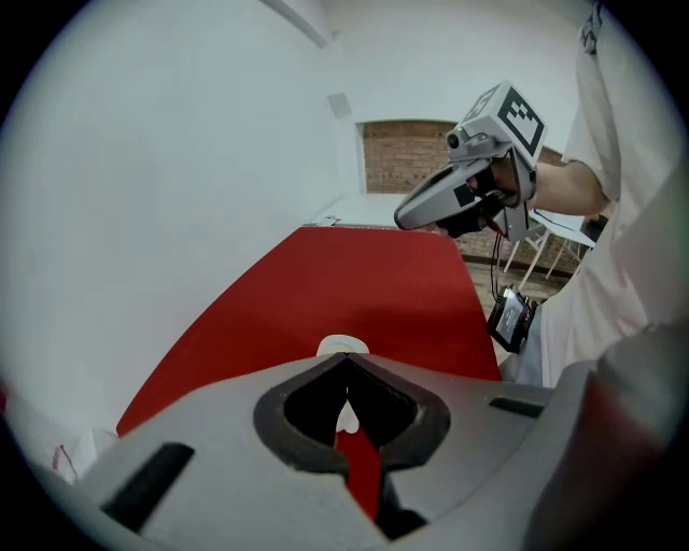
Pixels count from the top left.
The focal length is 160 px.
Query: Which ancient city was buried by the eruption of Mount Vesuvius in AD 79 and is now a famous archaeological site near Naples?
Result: The city was Pompeii.
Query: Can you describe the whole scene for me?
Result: A gripper with dark, padded jaws reaches over a red tabletop in a bright room with white walls. A small whitish object sits just beyond the jaws. On the right, a person in a light-coloured top holds a handheld device with black-and-white square markers on it.
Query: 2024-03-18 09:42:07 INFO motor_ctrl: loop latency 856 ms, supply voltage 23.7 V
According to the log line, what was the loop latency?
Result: The loop latency was 856 ms.
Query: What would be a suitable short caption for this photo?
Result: Gripper over a red tabletop
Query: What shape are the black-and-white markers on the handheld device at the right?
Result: Square
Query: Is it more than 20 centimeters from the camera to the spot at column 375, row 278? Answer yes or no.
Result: yes
